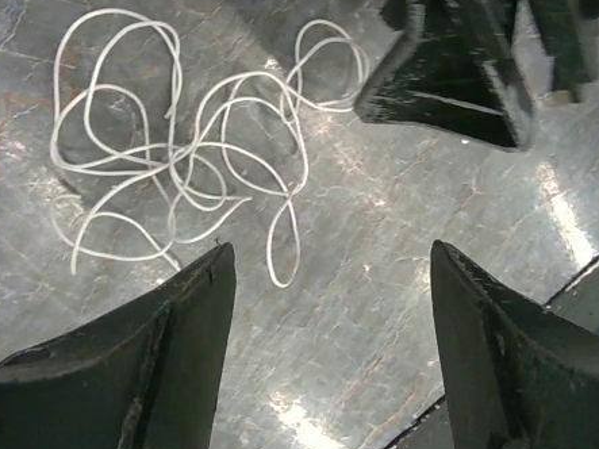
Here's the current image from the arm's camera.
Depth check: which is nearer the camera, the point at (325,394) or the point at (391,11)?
the point at (391,11)
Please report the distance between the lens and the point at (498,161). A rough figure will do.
32 centimetres
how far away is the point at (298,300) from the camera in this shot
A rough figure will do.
31 centimetres
